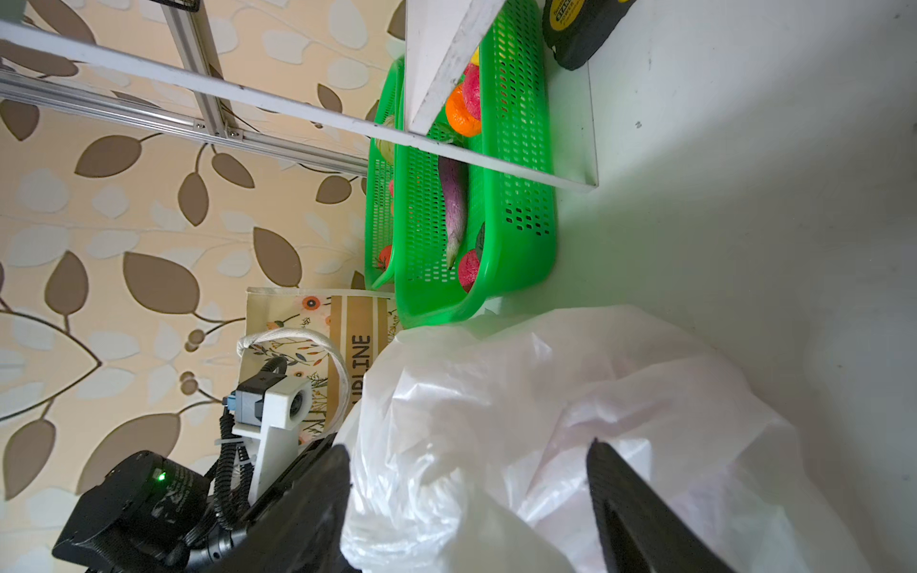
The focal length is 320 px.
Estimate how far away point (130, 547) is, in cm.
22.4
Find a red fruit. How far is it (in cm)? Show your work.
Location: (469, 263)
Opposite edges: (464, 289), (472, 249)
Apparent size = sqrt((472 - 464)**2 + (289 - 249)**2) = 41 px
True size ~ 4.2 cm
Depth = focal length * true size / apparent size = 320 * 4.2 / 41 = 32.8 cm
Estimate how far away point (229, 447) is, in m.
0.268
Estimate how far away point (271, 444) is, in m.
0.256
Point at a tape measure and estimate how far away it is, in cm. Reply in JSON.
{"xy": [578, 22], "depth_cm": 25.6}
